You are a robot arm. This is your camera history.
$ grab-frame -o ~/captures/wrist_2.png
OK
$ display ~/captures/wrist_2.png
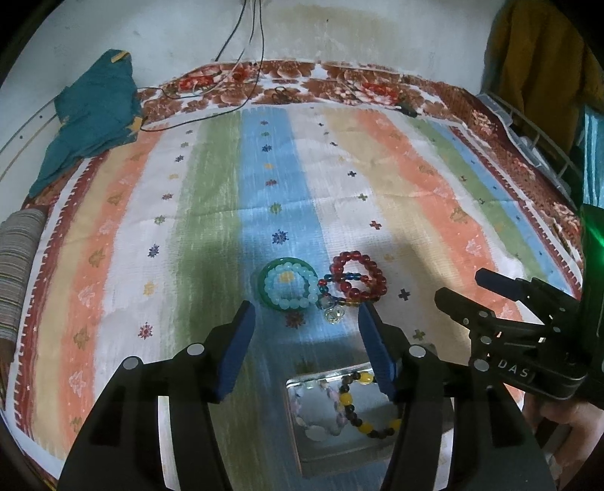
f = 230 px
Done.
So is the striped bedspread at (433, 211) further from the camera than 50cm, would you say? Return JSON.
{"estimate": false}

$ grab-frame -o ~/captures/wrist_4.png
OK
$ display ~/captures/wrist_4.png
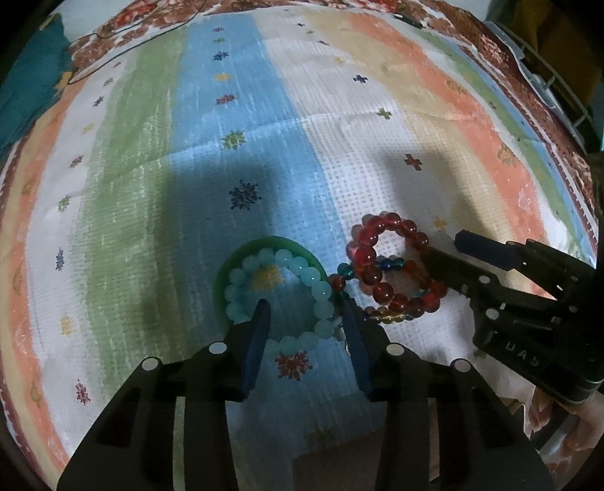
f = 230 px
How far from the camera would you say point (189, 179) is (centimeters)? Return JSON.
{"estimate_cm": 15.5}

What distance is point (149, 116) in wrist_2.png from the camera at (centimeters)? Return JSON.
{"estimate_cm": 53.8}

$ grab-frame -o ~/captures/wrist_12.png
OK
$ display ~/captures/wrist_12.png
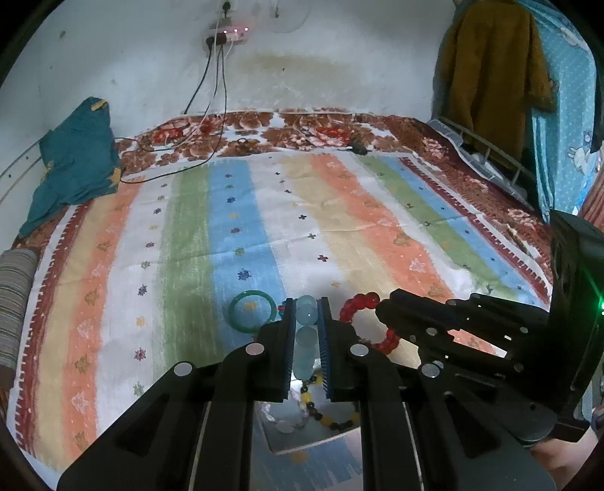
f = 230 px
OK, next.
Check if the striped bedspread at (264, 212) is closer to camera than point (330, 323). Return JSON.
{"estimate": false}

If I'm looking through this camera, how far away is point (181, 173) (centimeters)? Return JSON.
{"estimate_cm": 59.6}

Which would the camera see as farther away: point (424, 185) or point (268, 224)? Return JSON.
{"estimate": "point (424, 185)"}

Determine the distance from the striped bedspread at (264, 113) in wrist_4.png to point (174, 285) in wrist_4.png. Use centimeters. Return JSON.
{"estimate_cm": 15.8}

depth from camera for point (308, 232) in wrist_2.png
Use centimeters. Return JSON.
{"estimate_cm": 32.3}

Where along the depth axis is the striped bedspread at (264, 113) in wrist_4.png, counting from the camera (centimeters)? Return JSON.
{"estimate_cm": 17.8}

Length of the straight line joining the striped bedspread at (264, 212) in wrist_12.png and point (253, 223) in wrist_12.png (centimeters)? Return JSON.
{"estimate_cm": 4.5}

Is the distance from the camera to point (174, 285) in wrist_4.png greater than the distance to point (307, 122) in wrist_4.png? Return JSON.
{"estimate": false}

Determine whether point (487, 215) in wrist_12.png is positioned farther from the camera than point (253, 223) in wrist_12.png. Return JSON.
{"estimate": true}

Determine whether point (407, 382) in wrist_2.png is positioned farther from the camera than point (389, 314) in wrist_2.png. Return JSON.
{"estimate": false}

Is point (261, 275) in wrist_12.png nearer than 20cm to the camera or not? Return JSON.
{"estimate": false}

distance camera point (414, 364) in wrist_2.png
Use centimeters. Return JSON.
{"estimate_cm": 7.0}

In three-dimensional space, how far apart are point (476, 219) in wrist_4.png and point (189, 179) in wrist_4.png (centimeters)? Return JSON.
{"estimate_cm": 24.7}

